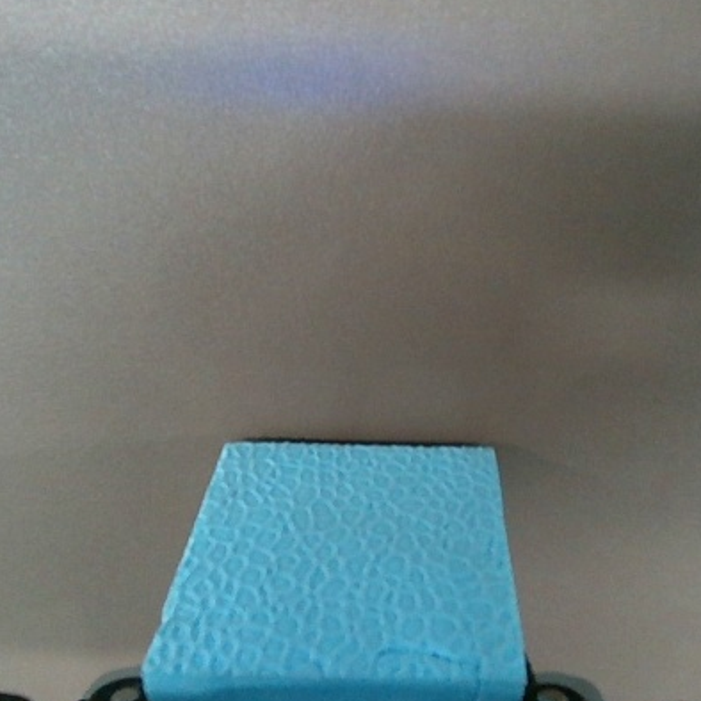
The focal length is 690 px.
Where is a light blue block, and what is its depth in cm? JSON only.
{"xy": [337, 653], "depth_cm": 10.2}
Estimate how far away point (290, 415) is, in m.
0.149
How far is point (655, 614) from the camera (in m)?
0.174
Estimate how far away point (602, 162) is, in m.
0.124
